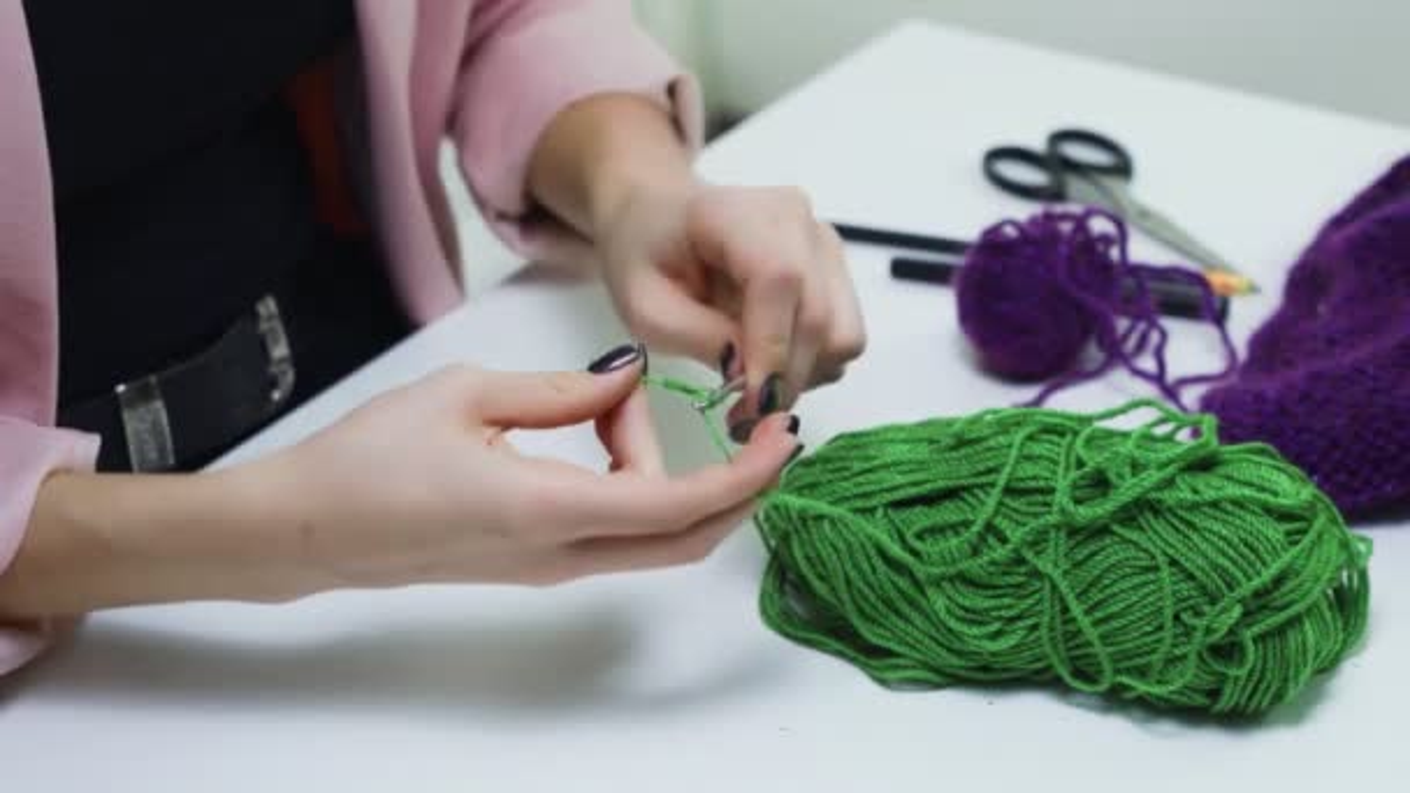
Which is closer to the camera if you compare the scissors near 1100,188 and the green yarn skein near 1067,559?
green yarn skein
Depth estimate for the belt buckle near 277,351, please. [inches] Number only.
34.6
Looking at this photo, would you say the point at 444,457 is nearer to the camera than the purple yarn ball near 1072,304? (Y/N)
Y.
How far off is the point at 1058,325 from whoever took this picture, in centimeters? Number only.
83.7
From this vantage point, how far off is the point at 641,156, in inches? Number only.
34.3
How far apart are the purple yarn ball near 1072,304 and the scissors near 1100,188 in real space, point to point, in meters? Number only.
0.128
